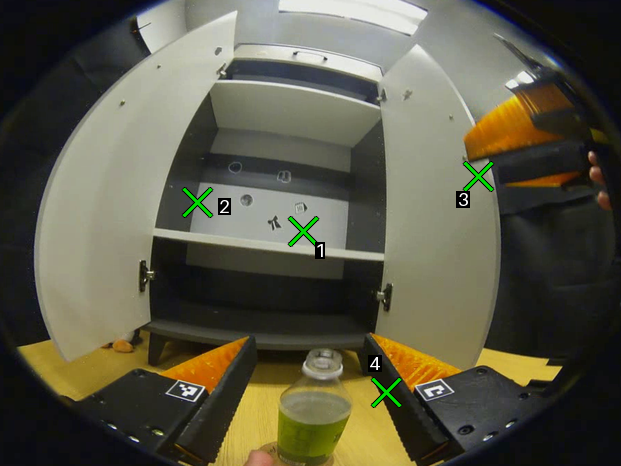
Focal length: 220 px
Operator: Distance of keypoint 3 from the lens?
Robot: 22.0 centimetres
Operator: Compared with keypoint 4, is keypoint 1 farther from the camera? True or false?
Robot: true
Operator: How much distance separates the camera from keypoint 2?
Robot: 59.5 centimetres
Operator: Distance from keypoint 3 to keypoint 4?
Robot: 28.8 centimetres
